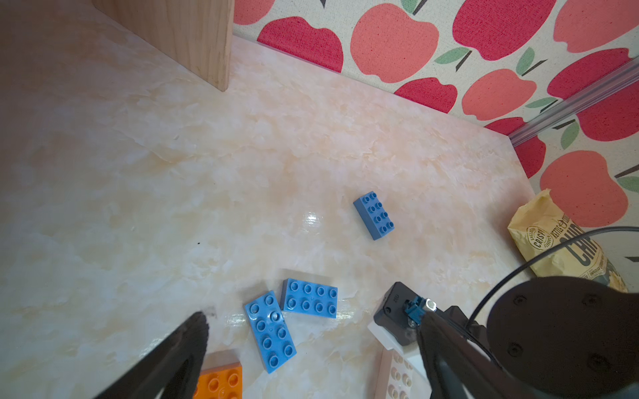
[request] Determine whether the blue brick at (276, 345) is positioned to the right of the gripper in the frame.
[reply] No.
[request] What is the current distance between the fingertips and the orange brick at (220, 380), in cm?
[reply] 16.8
[request] How much up-down offset separates the blue brick at (276, 345) from the TCP's approach line in the tool frame, in cm?
[reply] 13.9 down
[request] how far ahead of the gripper tips is the blue brick at (276, 345) along its axis
I need it in cm.
[reply] 7.4
